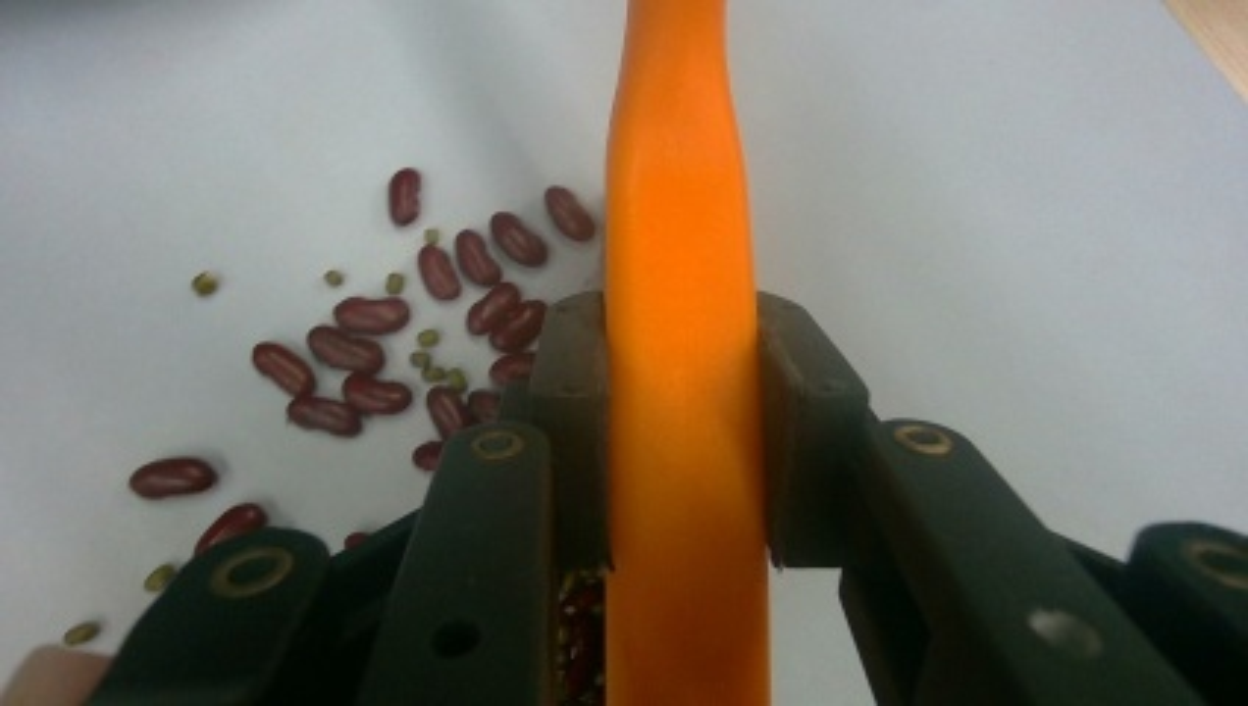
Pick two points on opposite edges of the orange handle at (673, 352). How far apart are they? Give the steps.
Physical span ≈ 2.0 cm
Edges: (610, 352), (754, 352)
Span in the image = 754 − 610 = 144 px
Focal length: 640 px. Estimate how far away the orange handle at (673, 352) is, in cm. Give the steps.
Depth = focal length × physical span ÷ span in the image = 640 × 2.0 ÷ 144 = 8.9 cm
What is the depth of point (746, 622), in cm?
8.4
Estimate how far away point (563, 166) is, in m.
0.17
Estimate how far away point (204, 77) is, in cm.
15.6
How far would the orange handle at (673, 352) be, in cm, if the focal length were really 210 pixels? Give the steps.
Depth = focal length × physical span ÷ span in the image = 210 × 2.0 ÷ 144 = 2.9 cm
